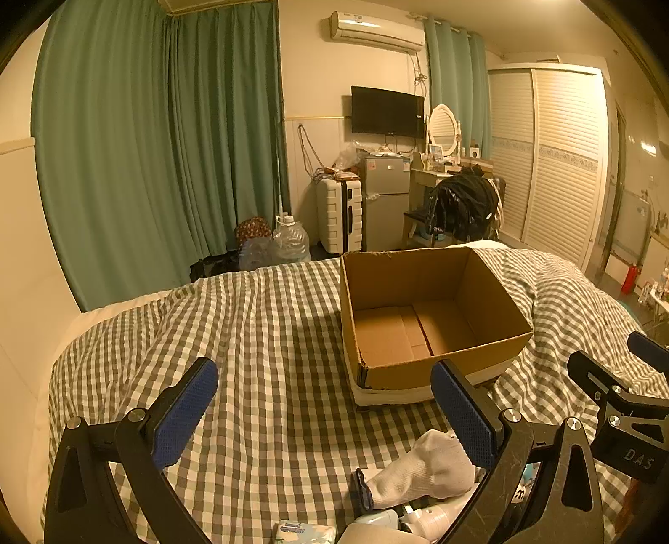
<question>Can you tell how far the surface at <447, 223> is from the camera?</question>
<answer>139 centimetres</answer>
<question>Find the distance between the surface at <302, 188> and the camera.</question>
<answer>211 centimetres</answer>
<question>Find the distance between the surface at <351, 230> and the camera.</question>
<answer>194 centimetres</answer>
